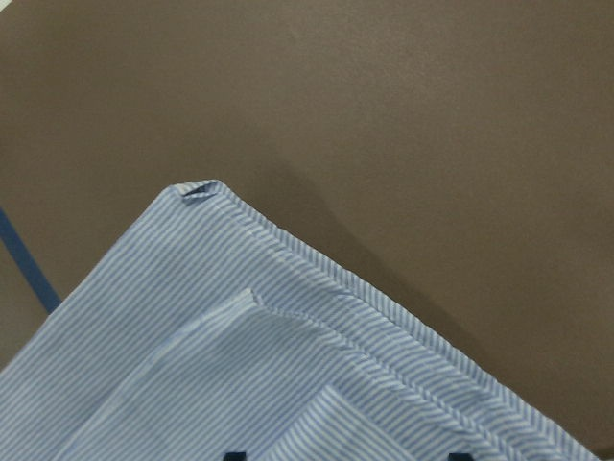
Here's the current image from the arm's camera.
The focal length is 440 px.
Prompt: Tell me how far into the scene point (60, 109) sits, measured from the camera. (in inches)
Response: Roughly 9.0 inches from the viewpoint.

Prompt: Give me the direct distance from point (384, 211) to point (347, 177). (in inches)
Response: Around 0.8 inches, point to point.

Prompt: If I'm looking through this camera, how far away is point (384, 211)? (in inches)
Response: Close to 7.0 inches.

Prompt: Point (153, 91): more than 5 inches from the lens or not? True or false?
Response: True.

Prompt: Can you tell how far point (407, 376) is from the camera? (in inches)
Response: Its depth is about 6.6 inches.

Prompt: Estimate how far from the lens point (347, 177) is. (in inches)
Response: 7.2 inches or so.

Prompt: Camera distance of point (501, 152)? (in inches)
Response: Maybe 6.6 inches.

